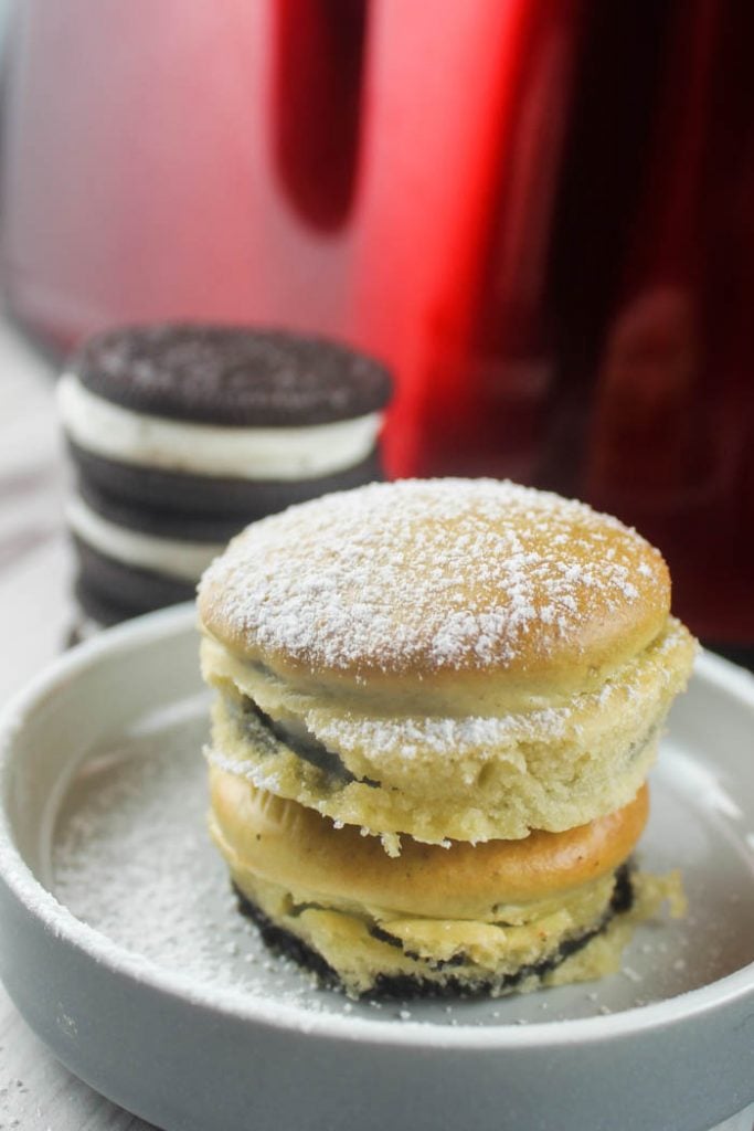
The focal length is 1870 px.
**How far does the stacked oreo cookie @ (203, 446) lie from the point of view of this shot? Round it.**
27 centimeters

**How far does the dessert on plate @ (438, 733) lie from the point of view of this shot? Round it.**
18 centimeters

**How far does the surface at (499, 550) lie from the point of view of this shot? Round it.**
19 centimeters

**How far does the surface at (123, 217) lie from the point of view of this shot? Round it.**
37 centimeters

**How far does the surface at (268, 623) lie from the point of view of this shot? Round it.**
19 centimeters

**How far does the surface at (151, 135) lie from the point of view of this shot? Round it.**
35 centimeters

